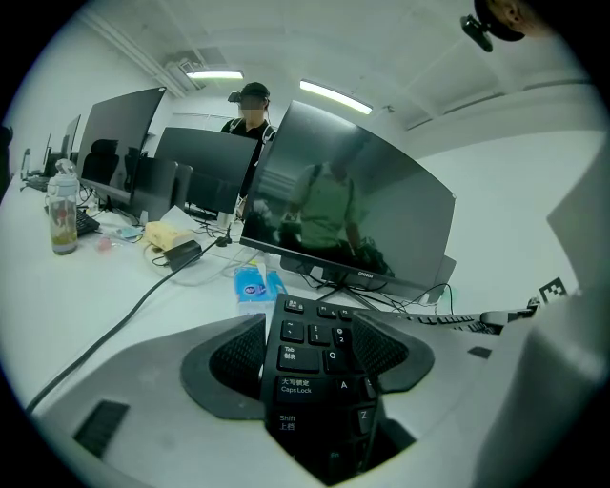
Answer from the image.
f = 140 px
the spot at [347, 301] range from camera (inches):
15.5
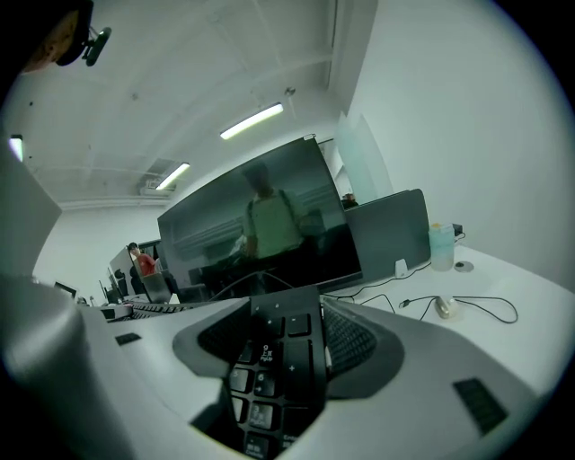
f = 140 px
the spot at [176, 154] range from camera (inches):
104.5
